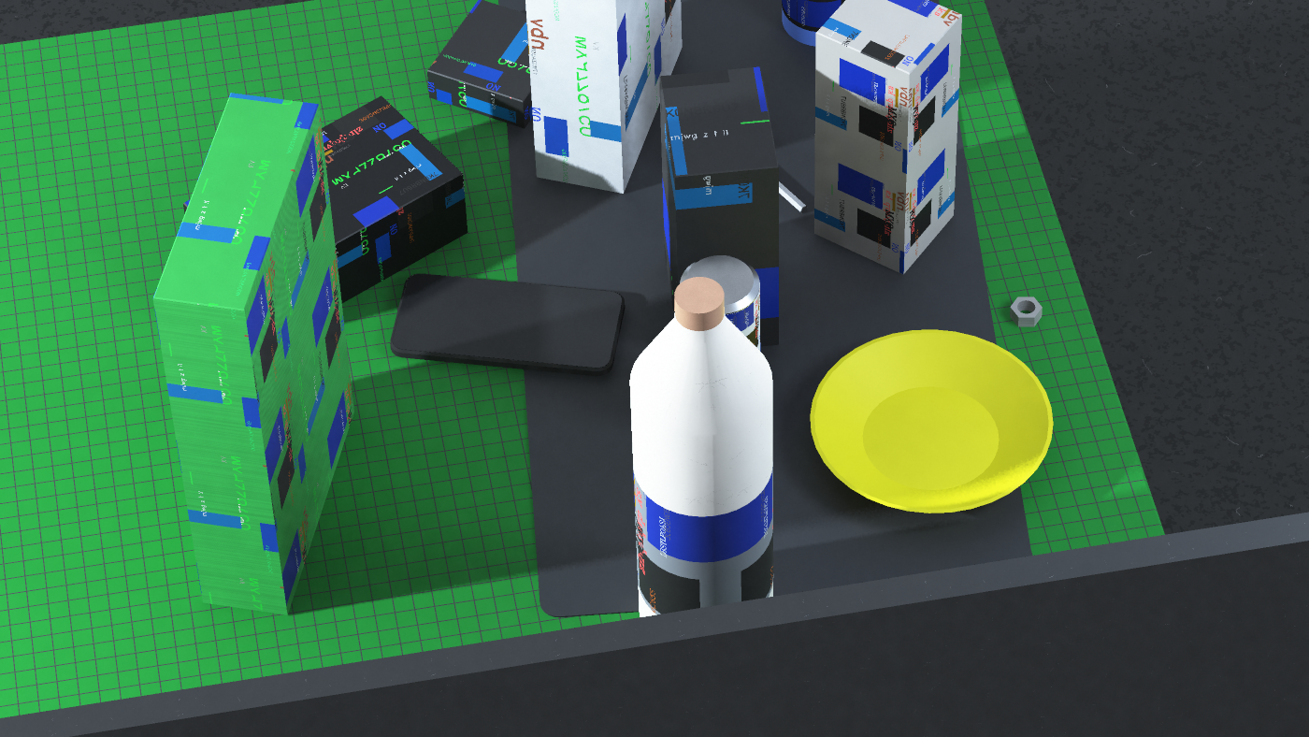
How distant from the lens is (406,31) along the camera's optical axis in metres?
3.180

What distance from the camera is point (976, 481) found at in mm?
2870

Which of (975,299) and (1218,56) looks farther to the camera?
(1218,56)

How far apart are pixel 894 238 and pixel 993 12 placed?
1.123 metres

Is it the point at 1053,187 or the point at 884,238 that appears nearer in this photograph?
the point at 884,238

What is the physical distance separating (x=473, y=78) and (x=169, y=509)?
42.6cm

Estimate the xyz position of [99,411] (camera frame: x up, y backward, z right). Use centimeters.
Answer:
(-3.0, -293.8, -38.1)

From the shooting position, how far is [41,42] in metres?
3.181

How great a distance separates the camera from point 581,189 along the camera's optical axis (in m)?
3.066

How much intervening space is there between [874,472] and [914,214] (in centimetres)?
20.4

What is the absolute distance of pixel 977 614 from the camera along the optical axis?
239.3 cm

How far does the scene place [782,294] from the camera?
2.994 meters

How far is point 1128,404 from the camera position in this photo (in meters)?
3.736

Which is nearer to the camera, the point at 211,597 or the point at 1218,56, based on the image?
the point at 211,597

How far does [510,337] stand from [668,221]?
0.138 metres

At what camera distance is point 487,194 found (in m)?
3.067

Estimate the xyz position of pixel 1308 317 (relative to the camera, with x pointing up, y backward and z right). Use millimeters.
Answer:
(45, -3799, 581)
